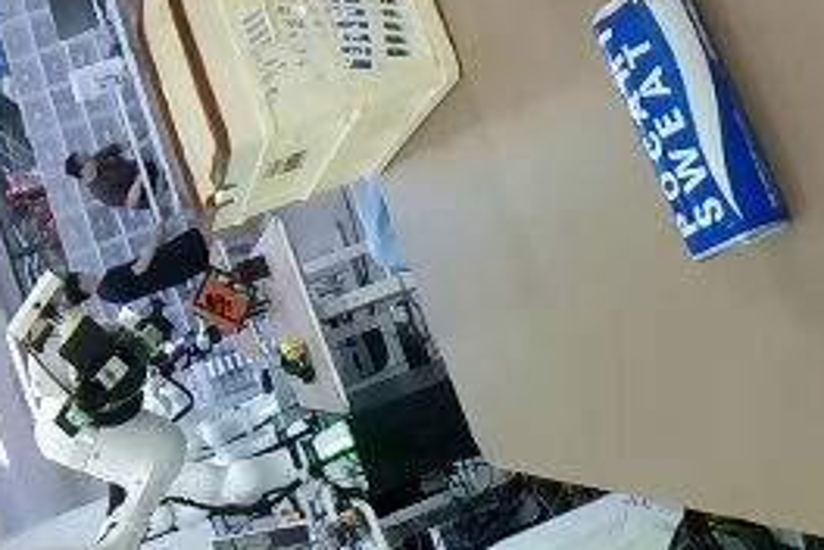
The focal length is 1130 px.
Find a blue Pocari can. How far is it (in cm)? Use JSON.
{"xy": [719, 189], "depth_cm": 50.9}
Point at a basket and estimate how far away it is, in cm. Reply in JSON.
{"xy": [294, 48], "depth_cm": 79.4}
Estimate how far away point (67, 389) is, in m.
1.11
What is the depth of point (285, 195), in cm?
101.0
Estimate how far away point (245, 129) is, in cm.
78.4
